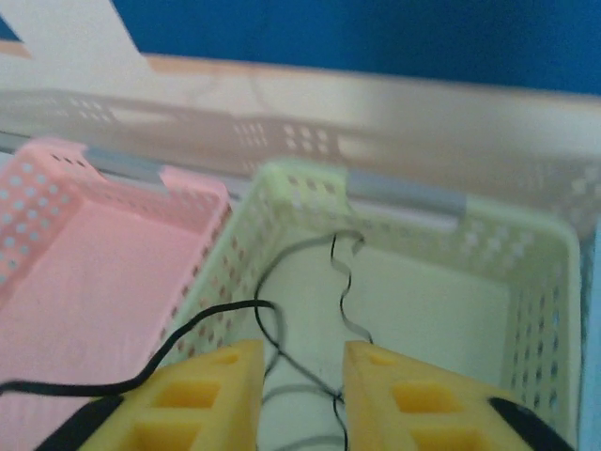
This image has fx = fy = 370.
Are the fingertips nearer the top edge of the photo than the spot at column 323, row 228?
No.
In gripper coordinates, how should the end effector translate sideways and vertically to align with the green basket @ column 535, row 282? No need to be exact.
Right 15 centimetres and down 7 centimetres.
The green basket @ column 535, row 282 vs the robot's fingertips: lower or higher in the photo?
Higher.
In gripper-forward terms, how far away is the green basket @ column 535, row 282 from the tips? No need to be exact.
13 centimetres.
